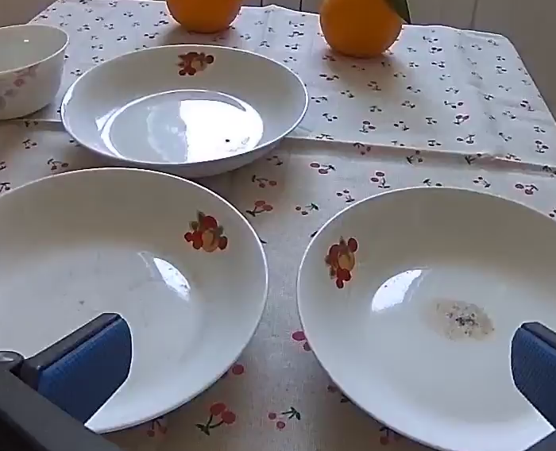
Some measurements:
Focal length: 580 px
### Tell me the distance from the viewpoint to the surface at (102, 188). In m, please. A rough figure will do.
0.34m

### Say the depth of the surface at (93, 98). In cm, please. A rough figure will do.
44cm

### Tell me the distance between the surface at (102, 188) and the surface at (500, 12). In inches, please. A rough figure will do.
43in

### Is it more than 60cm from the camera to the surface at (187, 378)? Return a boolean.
false

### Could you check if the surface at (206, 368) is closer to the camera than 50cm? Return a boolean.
true

